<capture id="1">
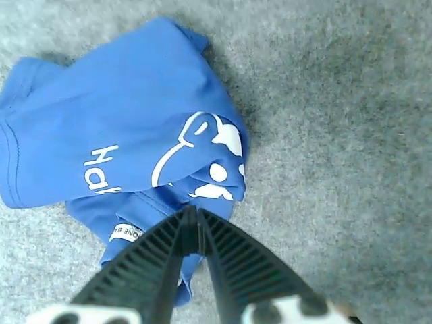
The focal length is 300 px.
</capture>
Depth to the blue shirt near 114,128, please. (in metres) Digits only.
0.198
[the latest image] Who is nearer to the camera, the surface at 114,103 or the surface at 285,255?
surface at 114,103
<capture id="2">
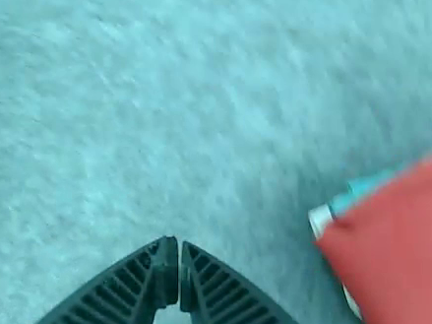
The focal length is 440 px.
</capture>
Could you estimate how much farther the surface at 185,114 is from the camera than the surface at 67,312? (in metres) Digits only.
0.171
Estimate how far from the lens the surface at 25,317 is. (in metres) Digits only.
0.236
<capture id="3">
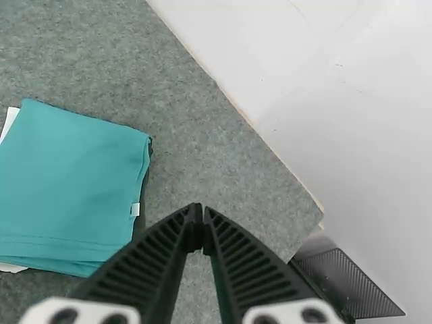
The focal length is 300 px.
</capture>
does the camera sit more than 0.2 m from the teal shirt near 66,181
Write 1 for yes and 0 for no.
1
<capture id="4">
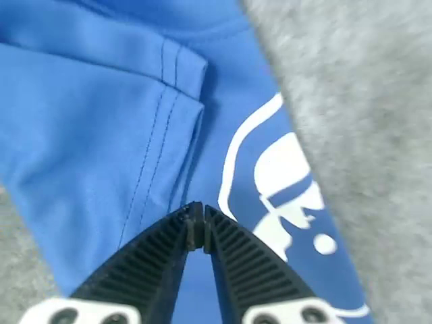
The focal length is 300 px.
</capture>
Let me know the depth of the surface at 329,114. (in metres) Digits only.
0.141
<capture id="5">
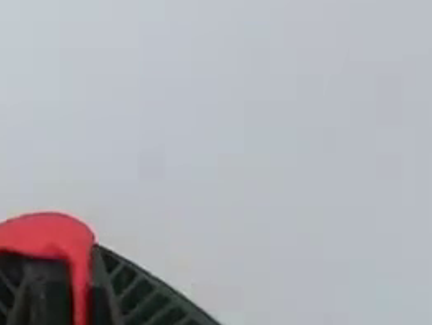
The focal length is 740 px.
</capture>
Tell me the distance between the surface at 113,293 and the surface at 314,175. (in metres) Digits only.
0.384
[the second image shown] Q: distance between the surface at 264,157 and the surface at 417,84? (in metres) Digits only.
0.114
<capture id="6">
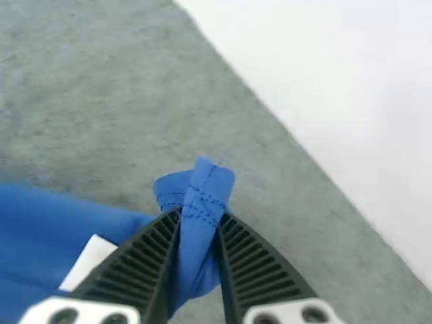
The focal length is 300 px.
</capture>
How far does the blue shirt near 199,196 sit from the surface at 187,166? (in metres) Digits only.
0.208
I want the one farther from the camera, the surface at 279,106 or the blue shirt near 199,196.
surface at 279,106
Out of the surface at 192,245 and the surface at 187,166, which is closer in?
surface at 192,245
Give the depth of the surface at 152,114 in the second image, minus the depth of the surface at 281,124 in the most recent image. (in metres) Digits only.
-0.137
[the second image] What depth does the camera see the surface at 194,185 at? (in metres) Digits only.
0.261
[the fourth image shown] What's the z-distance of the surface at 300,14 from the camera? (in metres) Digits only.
0.126
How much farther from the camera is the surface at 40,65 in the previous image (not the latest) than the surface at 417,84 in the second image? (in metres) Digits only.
0.166
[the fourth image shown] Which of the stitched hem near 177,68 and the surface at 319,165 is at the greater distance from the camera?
surface at 319,165
